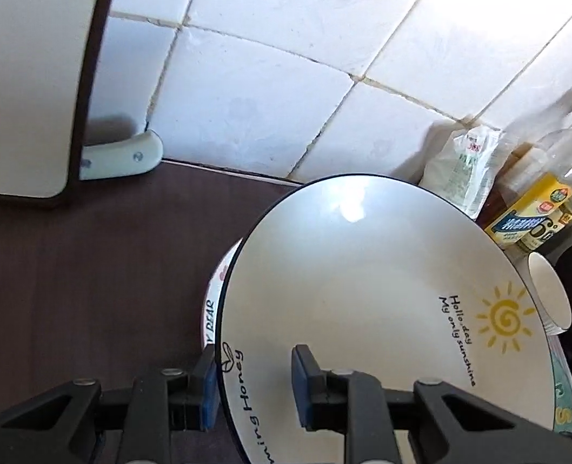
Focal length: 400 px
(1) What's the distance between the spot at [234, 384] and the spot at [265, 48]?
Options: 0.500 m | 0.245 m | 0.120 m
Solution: 0.245 m
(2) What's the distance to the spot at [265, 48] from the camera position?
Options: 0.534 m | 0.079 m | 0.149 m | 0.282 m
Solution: 0.282 m
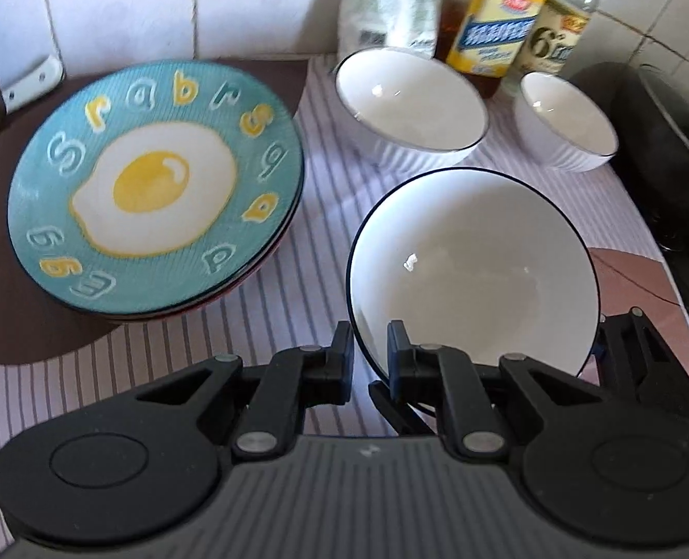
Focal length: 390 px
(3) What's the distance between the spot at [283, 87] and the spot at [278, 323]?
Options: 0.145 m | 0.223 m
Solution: 0.223 m
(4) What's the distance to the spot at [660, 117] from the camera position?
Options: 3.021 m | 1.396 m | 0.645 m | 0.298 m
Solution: 0.298 m
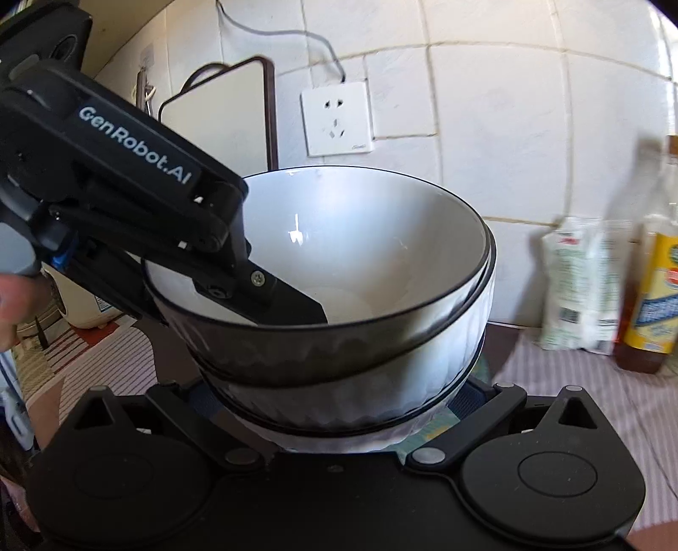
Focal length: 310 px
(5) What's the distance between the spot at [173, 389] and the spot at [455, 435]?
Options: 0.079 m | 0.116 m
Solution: 0.079 m
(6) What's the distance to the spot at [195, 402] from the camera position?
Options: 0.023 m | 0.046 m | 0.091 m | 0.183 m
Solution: 0.091 m
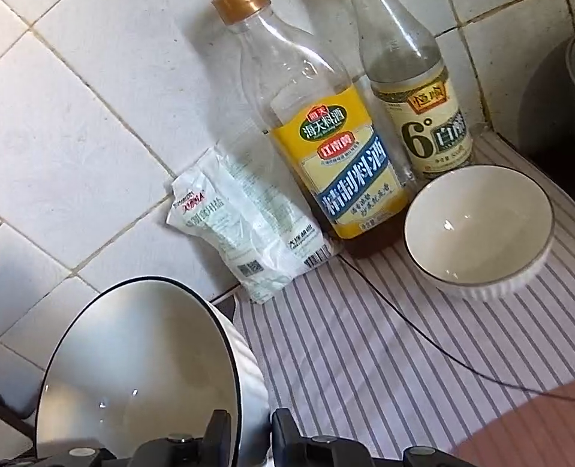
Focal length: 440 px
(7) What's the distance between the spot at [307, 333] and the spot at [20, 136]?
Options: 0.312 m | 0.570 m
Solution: 0.312 m
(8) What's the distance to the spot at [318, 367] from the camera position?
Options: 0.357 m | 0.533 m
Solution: 0.357 m
